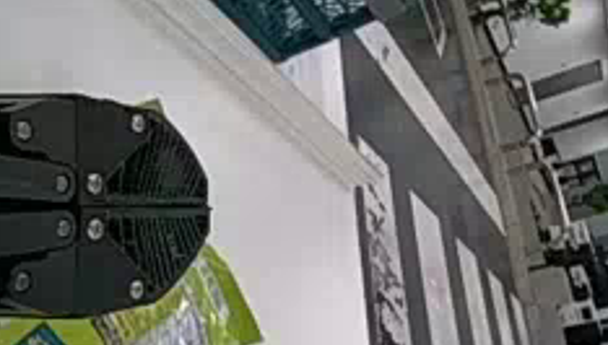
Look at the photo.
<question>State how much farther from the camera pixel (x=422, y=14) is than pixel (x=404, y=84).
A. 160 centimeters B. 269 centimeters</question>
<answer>A</answer>
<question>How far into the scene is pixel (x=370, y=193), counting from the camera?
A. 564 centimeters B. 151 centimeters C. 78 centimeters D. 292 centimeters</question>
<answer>D</answer>
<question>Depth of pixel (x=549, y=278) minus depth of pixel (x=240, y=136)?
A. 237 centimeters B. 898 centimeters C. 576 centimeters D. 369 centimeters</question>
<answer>C</answer>
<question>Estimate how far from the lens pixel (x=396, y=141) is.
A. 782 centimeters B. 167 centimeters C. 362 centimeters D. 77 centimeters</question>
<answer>C</answer>
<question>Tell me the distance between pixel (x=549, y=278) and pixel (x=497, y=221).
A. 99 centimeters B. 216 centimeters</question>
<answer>A</answer>
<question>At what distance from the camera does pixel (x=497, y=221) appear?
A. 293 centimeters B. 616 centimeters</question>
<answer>B</answer>
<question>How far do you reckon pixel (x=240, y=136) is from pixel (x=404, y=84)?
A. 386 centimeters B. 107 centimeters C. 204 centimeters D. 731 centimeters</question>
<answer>A</answer>
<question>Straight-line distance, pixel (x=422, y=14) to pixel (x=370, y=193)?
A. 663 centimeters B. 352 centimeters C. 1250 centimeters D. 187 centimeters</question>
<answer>B</answer>
